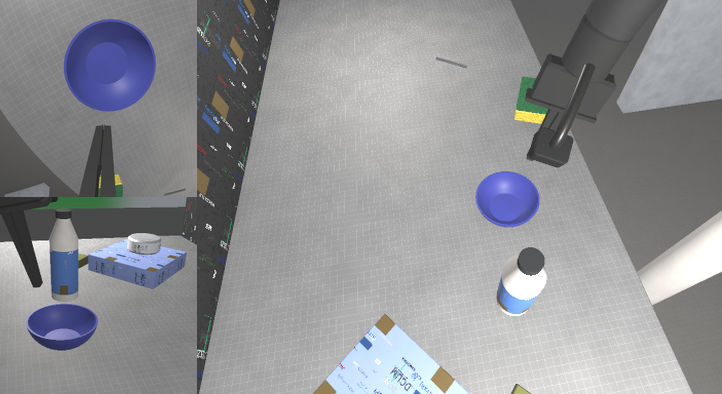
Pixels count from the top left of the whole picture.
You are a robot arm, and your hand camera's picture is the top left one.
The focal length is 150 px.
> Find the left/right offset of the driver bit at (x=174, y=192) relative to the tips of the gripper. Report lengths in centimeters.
Right by 19.2 cm.
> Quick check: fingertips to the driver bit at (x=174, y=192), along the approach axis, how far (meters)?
0.112 m.
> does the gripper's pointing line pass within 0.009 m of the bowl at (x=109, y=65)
No.
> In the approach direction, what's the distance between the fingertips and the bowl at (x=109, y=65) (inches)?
4.5 in.
